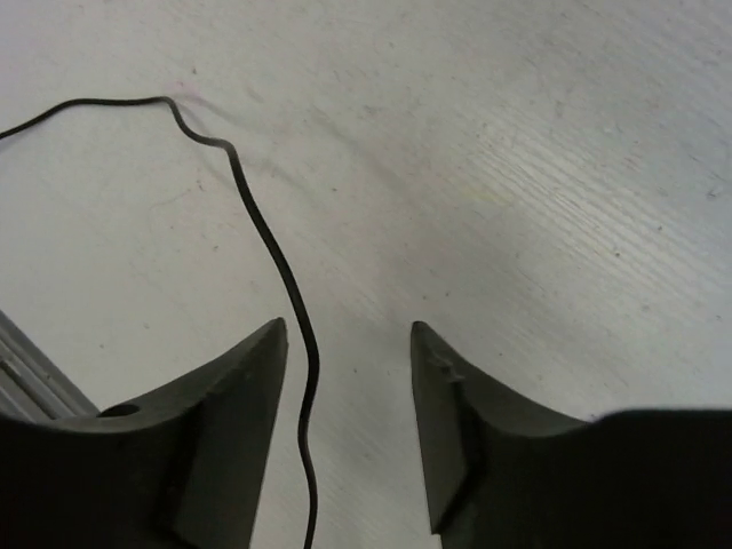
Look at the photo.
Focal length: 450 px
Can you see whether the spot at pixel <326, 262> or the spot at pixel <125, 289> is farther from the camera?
spot at pixel <125, 289>
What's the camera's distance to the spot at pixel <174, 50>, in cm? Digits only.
22.6
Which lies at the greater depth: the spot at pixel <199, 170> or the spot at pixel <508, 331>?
spot at pixel <199, 170>
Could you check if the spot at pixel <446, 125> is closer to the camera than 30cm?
Yep.
